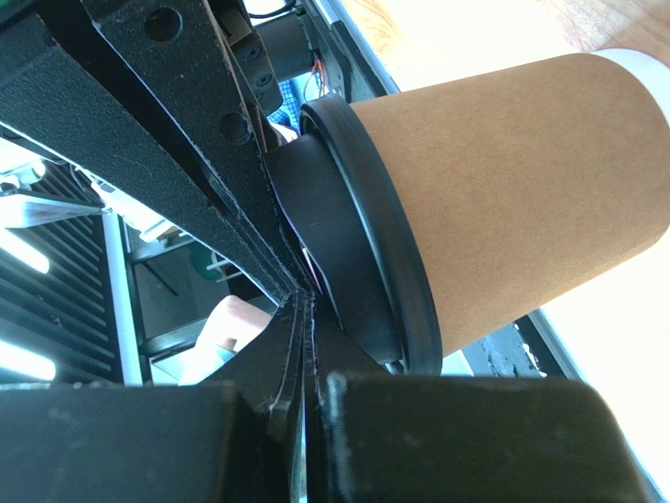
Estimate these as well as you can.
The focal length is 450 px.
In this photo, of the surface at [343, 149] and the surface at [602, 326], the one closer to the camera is the surface at [343, 149].
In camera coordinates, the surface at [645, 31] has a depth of 13 centimetres.
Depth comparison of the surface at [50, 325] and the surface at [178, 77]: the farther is the surface at [50, 325].
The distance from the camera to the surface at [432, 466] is 3 centimetres.
